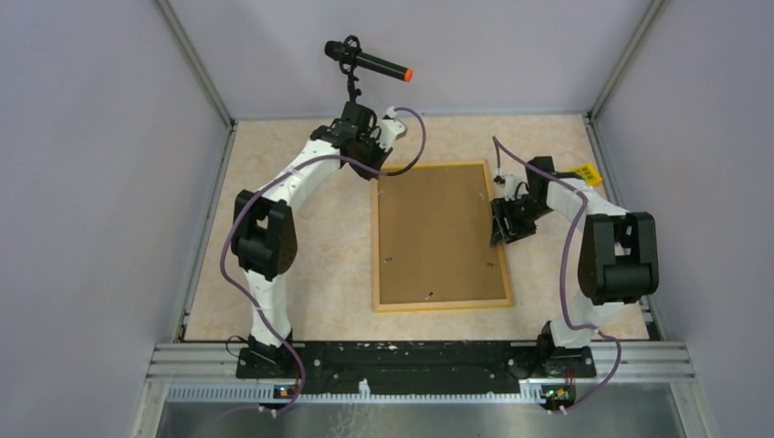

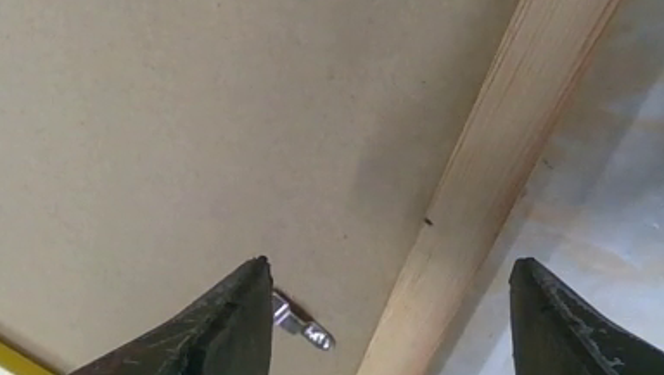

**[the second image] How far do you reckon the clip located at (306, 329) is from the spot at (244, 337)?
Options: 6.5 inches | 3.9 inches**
3.9 inches

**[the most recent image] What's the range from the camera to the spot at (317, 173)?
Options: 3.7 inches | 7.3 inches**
7.3 inches

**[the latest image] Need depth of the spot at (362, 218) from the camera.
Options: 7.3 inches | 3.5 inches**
7.3 inches

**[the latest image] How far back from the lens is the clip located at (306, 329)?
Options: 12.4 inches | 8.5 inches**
8.5 inches

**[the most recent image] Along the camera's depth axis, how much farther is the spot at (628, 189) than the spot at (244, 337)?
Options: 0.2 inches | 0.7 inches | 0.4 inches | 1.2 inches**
1.2 inches

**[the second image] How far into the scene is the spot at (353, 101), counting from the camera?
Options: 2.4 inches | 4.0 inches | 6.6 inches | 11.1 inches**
6.6 inches

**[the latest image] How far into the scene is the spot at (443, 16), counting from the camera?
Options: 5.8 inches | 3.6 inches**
5.8 inches

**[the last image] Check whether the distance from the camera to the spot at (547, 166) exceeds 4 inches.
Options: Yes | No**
Yes

